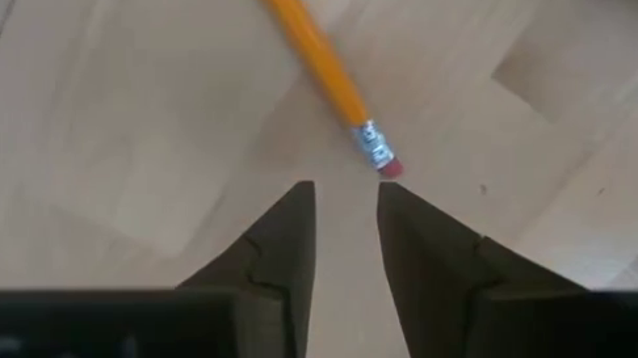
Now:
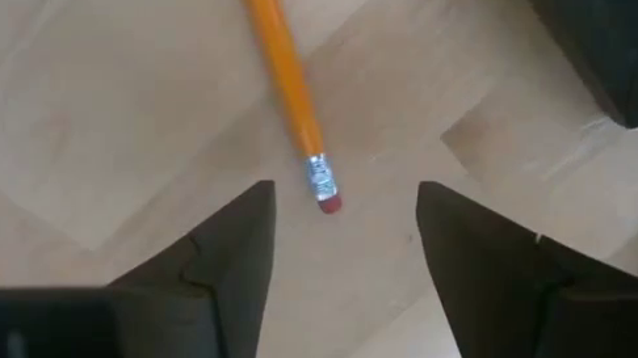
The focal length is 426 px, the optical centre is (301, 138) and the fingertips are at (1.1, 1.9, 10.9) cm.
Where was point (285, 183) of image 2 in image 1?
[339, 159]
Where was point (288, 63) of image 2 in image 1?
[314, 42]
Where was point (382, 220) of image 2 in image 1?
[449, 174]
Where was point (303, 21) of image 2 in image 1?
out of view
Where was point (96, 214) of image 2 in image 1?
[170, 222]
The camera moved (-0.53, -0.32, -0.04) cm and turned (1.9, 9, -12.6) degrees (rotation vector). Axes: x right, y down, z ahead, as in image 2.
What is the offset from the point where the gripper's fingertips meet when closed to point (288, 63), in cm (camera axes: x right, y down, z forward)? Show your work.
In image 1: (314, 42)
Lens distortion: small
With the camera's turn undone = (314, 42) rotated by (-1.9, -9, 12.6) degrees = (267, 54)
Shift in x = 267 - 288 = -21 px
Pixels from centre = 267 - 301 = -34 px
Depth = (focal length * move right - pixels from centre * move ahead) / shift = (426 * (-0.53) - (-34) * (-0.04)) / (-21) = (-225.78 - 1.36) / (-21) = -227.14 / (-21) = 10.8 cm
Right of the camera = (x - centre x) * depth / focal length = (288 - 301) * 10.8 / 426 = -0.3 cm
Down from the camera = (y - centre y) * depth / focal length = (63 - 138) * 10.8 / 426 = -1.9 cm
Offset = (right, down, depth) - fingertips = (-0.3, -1.9, 10.8) - (1.1, 1.9, 10.9) = (-1.4, -3.8, -0.1) cm
Is that point where the fingertips would close? no
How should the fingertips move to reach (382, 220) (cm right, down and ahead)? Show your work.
In image 1: (449, 174)
Lens distortion: small
With the camera's turn undone = (449, 174) rotated by (-1.9, -9, 12.6) degrees = (366, 210)
Shift in x = 366 - 382 = -16 px
Pixels from centre = 366 - 301 = 65 px
Depth = (focal length * move right - pixels from centre * move ahead) / shift = (426 * (-0.53) - 65 * (-0.04)) / (-16) = (-225.78 - (-2.6)) / (-16) = -223.18 / (-16) = 13.9 cm
Right of the camera = (x - centre x) * depth / focal length = (382 - 301) * 13.9 / 426 = 2.6 cm
Down from the camera = (y - centre y) * depth / focal length = (220 - 138) * 13.9 / 426 = 2.7 cm
Offset = (right, down, depth) - fingertips = (2.6, 2.7, 13.9) - (1.1, 1.9, 10.9) = (1.5, 0.8, 3.0) cm
Is that point where the fingertips would close? no
